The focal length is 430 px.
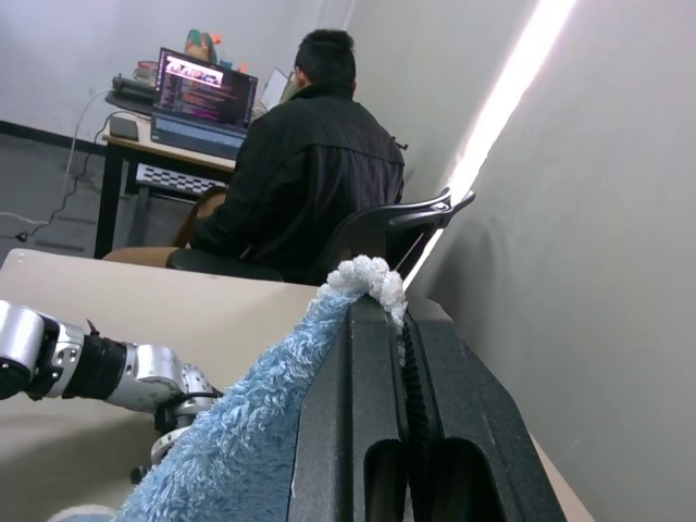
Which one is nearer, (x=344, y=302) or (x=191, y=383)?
(x=344, y=302)

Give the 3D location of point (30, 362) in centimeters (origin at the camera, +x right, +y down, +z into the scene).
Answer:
(-23.3, 7.7, 32.0)

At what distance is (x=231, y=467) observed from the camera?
0.089 meters

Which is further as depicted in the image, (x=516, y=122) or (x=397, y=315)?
(x=516, y=122)

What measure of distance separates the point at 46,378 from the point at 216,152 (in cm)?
101.7

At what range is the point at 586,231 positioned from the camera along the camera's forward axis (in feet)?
2.835

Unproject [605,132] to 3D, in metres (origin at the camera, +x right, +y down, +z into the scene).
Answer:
(0.534, -0.260, 0.863)

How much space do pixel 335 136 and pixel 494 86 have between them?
50.6 centimetres

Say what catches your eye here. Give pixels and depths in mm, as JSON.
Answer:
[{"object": "person", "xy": [299, 164], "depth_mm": 925}, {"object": "laptop", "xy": [201, 91], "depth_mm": 1351}]

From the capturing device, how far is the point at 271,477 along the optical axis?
9.1cm

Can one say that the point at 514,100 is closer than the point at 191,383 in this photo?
No

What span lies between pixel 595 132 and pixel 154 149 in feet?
3.460

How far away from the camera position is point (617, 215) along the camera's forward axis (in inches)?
32.17

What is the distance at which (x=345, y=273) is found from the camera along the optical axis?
10.0 centimetres

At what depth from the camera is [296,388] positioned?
0.303 feet

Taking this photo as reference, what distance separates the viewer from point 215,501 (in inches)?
3.51

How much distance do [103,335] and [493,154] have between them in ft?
3.248

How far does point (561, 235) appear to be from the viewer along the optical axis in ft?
2.992
